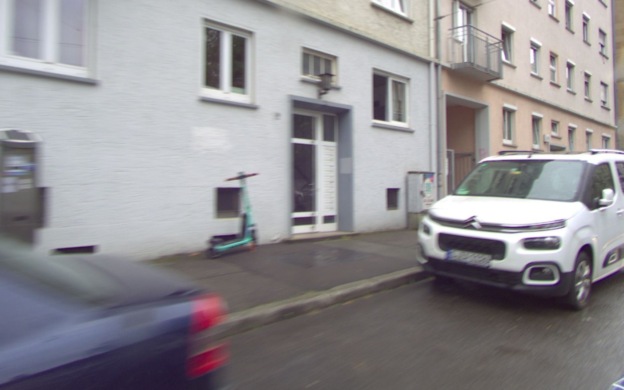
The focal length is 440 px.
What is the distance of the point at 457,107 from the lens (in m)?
15.2

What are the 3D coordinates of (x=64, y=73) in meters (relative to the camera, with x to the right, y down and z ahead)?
(-3.26, -1.54, 5.47)

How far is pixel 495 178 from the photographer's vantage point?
726 centimetres

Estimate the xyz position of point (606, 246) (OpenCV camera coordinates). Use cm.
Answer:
(348, 57, 564)

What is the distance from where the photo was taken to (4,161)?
4621mm

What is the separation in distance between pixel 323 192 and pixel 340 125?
4.85 ft

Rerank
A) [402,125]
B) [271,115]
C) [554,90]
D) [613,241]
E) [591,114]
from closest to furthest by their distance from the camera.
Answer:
1. [613,241]
2. [271,115]
3. [402,125]
4. [554,90]
5. [591,114]

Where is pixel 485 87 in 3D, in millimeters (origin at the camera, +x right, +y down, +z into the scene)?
(5382, -3250, 14175)

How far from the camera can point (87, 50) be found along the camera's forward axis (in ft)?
18.8

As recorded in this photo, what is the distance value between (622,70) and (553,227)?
2946 cm

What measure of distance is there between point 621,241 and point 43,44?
7773 millimetres

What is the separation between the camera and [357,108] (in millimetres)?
9770

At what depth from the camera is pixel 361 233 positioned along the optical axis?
9.47 meters

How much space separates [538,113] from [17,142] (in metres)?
17.5

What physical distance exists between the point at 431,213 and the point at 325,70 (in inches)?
169

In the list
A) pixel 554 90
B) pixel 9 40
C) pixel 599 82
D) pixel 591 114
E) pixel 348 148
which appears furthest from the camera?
pixel 599 82

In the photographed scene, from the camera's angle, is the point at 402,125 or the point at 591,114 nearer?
the point at 402,125

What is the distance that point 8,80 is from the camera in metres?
4.96

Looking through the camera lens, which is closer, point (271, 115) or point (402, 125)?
point (271, 115)

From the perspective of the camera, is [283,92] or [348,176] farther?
[348,176]

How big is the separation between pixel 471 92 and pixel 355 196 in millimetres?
6172

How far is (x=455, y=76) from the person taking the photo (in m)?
12.8

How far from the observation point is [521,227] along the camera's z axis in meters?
5.03
